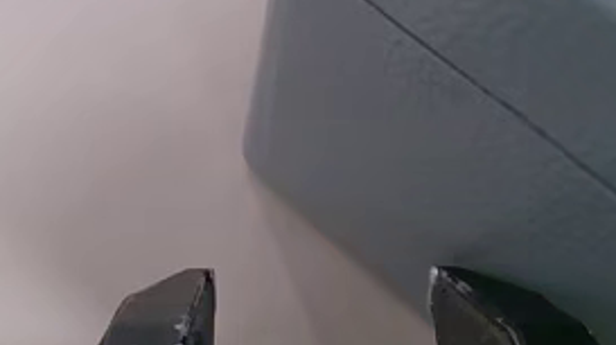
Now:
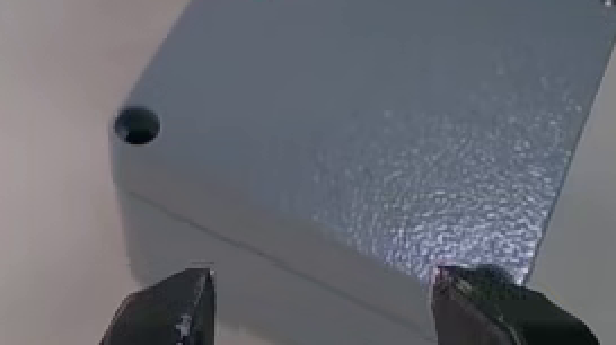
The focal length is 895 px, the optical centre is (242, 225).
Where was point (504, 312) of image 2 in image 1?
on the gripper
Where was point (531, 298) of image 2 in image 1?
on the gripper
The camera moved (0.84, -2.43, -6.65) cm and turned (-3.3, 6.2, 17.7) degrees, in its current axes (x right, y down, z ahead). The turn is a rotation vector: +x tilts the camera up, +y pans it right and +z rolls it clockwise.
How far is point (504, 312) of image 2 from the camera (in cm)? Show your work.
Same point in image 1: it moves with the camera, so can't triangulate
Depth by eye ≈ 8.1 cm
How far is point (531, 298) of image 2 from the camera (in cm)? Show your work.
Same point in image 1: it moves with the camera, so can't triangulate
Depth by eye ≈ 8.5 cm
